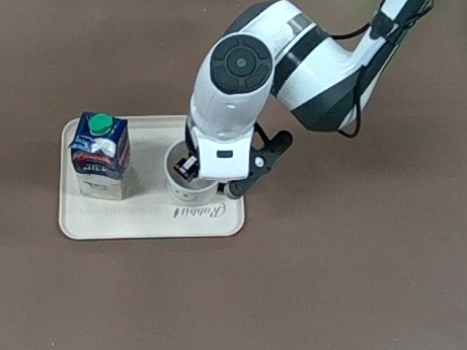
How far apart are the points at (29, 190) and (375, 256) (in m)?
0.58
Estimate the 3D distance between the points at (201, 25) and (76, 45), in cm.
23.3
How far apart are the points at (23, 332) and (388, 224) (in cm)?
61.7
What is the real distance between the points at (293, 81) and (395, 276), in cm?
45.8
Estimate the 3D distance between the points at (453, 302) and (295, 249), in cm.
25.7
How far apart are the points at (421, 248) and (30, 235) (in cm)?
63.8
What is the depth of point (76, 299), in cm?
106.7
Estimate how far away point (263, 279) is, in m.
1.07
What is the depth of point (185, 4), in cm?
124.2
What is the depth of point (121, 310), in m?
1.06
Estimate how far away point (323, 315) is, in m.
1.05
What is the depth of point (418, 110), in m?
1.17
